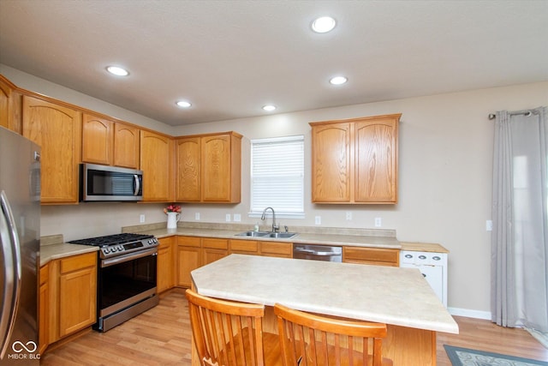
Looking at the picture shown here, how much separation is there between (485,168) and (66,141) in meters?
4.61

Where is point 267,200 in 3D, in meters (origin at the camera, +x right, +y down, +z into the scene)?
(-0.10, 0.27, 4.05)

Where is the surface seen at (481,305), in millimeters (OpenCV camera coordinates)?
(2401, 1416, 2988)

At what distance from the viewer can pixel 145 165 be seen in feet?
11.9

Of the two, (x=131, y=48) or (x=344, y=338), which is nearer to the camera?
(x=344, y=338)

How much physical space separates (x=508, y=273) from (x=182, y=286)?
402 centimetres

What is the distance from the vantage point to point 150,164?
371 cm

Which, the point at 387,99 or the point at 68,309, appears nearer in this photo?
the point at 68,309

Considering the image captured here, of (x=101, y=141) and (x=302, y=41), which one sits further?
(x=101, y=141)

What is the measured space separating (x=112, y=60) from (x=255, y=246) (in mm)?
2517

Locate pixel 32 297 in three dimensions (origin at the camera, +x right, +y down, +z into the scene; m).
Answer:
(-1.49, 0.70, 1.59)

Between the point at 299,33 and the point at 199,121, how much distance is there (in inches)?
111

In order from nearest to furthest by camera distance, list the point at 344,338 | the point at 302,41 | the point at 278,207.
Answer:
the point at 344,338, the point at 302,41, the point at 278,207

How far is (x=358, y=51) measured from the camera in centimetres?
220

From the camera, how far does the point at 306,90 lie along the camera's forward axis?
304 cm

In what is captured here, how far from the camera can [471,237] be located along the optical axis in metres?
3.07

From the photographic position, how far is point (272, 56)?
2279 millimetres

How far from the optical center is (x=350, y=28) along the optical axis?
6.22ft

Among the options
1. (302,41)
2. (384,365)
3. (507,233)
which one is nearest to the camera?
(384,365)

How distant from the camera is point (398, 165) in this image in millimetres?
3252

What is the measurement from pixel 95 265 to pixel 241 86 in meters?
2.44

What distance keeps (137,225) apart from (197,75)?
8.00ft

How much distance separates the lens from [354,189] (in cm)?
324
